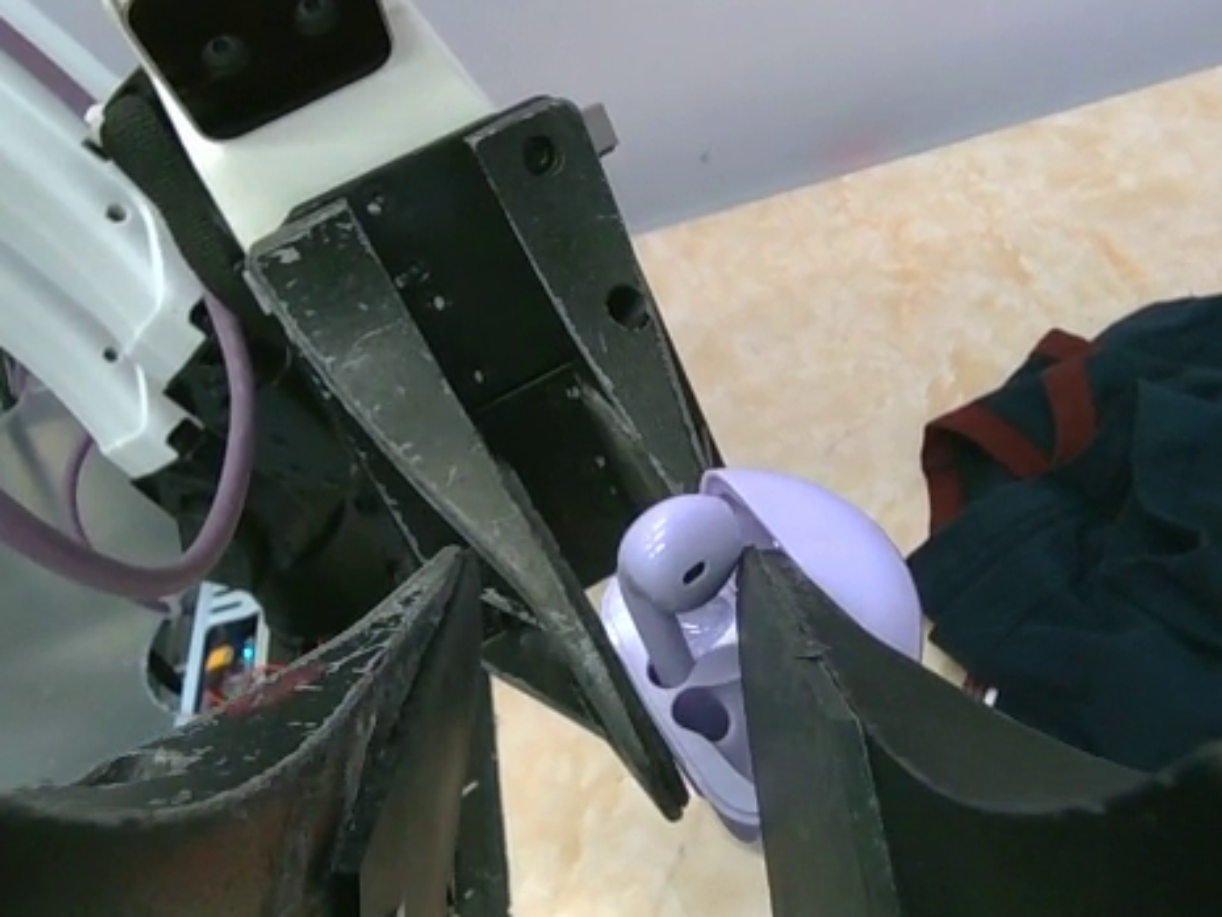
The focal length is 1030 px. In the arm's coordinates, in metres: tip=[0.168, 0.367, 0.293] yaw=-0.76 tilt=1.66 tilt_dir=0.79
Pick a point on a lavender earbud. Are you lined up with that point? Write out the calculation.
Lavender earbud: at (681, 550)
Going straight down, the gripper lands at: (617, 568)
Error right in the image: about 0.011 m
Error up in the image: about -0.004 m
Image right, in the arm's axes = (cos(yaw), sin(yaw)) = (cos(-0.76), sin(-0.76)) = (0.725, -0.689)
Image up, in the arm's axes = (-sin(yaw), cos(yaw)) = (0.689, 0.725)
Move = error right * image right + error up * image up = 0.011 * (0.725, -0.689) + (-0.004) * (0.689, 0.725) = (0.005, -0.010) m
Target = tip + move = (0.168, 0.367) + (0.005, -0.010) = (0.173, 0.357) m
Length of the move = sqrt(0.005^2 + (-0.010)^2) = 0.011 m
Lined up (within 0.02 m)? 0.011 < 0.02, so yes
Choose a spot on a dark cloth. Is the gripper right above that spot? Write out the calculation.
Dark cloth: at (1197, 524)
Going straight down, the gripper lands at: (617, 568)
Error right in the image: about 0.174 m
Error up in the image: about 0.150 m
Image right, in the arm's axes = (cos(yaw), sin(yaw)) = (cos(-0.76), sin(-0.76)) = (0.725, -0.689)
Image up, in the arm's axes = (-sin(yaw), cos(yaw)) = (0.689, 0.725)
Move = error right * image right + error up * image up = 0.174 * (0.725, -0.689) + 0.150 * (0.689, 0.725) = (0.229, -0.011) m
Target = tip + move = (0.168, 0.367) + (0.229, -0.011) = (0.397, 0.356) m
Length of the move = sqrt(0.229^2 + (-0.011)^2) = 0.229 m
Lined up (within 0.02 m)? 0.229 >= 0.02, so no
